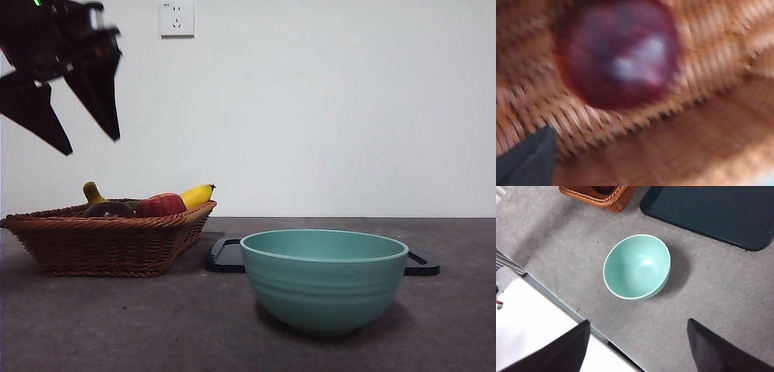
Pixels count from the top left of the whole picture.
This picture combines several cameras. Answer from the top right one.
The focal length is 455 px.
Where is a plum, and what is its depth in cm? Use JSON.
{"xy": [618, 48], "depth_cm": 19.1}
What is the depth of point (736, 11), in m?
0.259
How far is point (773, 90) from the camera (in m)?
0.239
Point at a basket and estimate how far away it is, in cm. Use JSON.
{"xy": [771, 46], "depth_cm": 24.9}
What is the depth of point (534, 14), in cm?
24.8
